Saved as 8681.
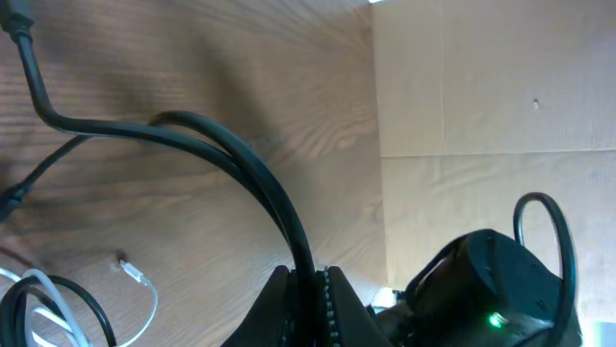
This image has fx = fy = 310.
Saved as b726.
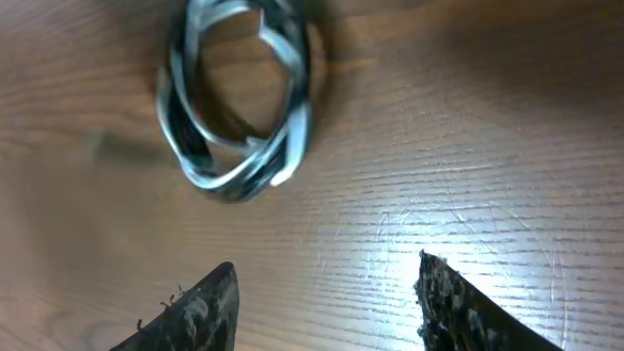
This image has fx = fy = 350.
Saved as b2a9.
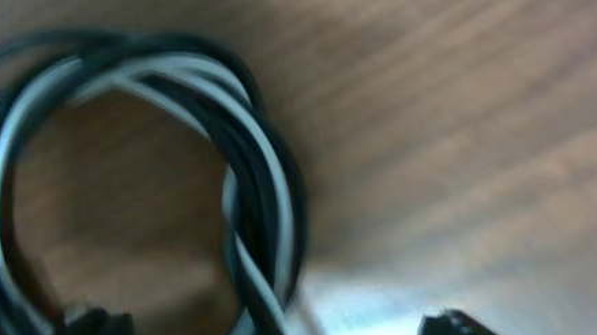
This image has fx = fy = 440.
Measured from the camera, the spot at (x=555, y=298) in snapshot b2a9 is 5.8 inches away.
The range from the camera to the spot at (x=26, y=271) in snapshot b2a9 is 5.5 inches.
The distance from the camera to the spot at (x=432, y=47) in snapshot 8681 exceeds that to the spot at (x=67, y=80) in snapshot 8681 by 21.2 inches.
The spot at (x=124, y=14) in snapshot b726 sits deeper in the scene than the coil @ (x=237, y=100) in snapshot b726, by 1.4 inches.
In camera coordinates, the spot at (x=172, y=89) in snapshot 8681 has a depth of 12.3 inches.
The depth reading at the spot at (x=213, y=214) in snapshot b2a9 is 5.6 inches.
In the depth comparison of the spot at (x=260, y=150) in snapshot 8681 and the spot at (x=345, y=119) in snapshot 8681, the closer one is the spot at (x=260, y=150) in snapshot 8681.
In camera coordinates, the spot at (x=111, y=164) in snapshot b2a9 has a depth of 5.5 inches.
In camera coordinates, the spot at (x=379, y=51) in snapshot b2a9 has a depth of 5.8 inches.
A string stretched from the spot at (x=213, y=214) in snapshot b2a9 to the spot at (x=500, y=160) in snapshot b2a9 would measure 3.8 inches.
